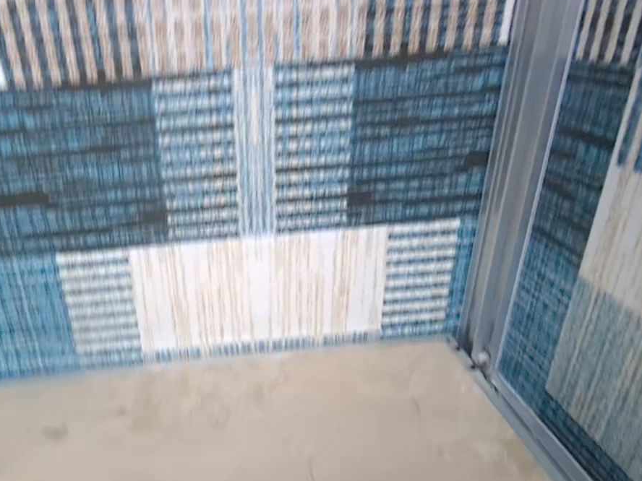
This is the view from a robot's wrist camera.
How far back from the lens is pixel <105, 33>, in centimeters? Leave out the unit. 37.8
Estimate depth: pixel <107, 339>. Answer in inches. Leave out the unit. 18.4
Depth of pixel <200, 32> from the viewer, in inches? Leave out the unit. 15.6
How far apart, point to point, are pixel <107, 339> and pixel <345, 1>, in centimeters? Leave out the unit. 36.2
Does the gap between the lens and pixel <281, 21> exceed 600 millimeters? no
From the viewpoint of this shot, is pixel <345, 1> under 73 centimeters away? yes
